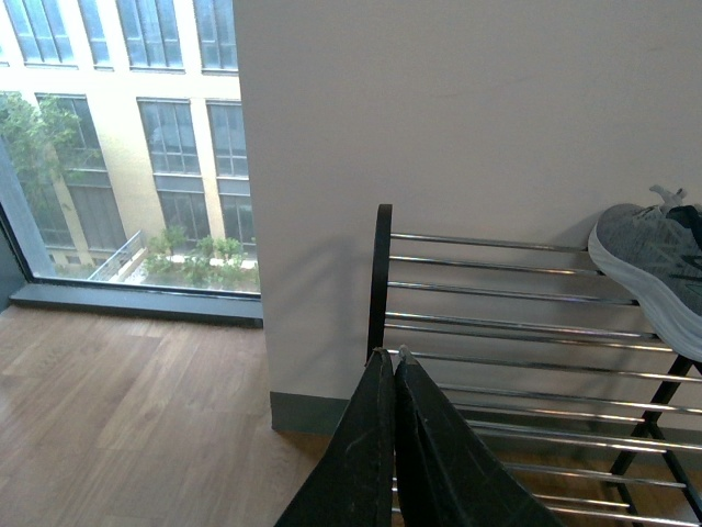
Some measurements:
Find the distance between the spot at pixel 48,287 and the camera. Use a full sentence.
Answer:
The distance from the camera to the spot at pixel 48,287 is 1321 millimetres.
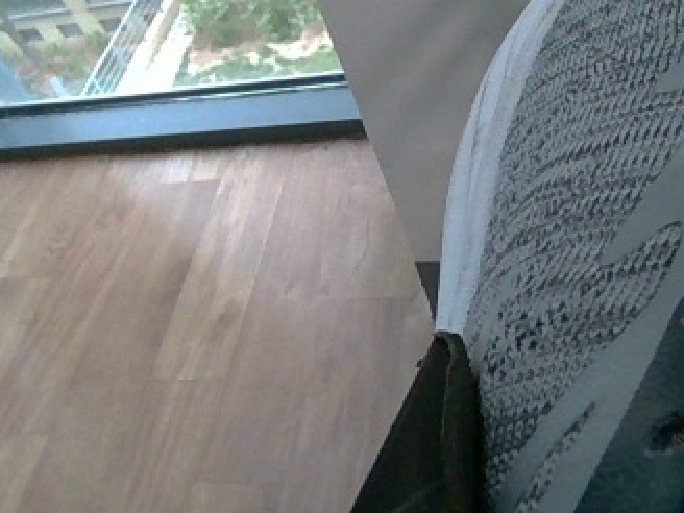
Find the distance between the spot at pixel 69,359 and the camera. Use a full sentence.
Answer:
The distance from the camera to the spot at pixel 69,359 is 1156 millimetres.
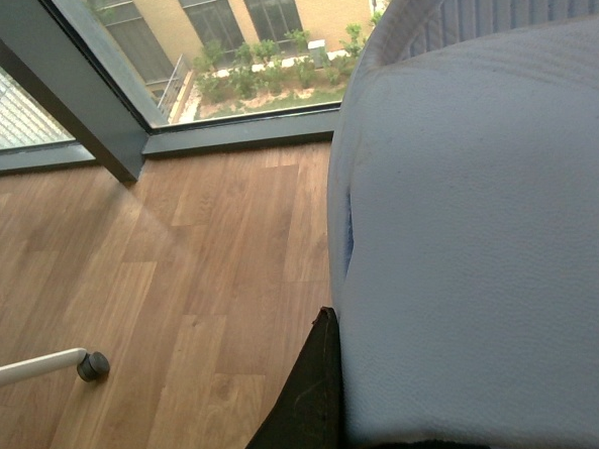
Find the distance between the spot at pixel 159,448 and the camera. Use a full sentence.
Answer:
The distance from the camera to the spot at pixel 159,448 is 702 millimetres.
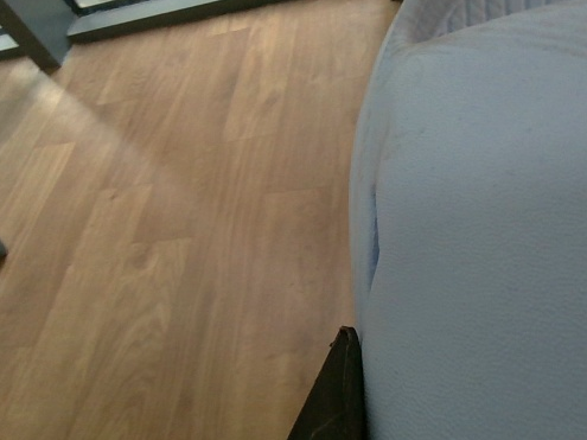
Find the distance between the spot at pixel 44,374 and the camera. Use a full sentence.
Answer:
The distance from the camera to the spot at pixel 44,374 is 677 millimetres.
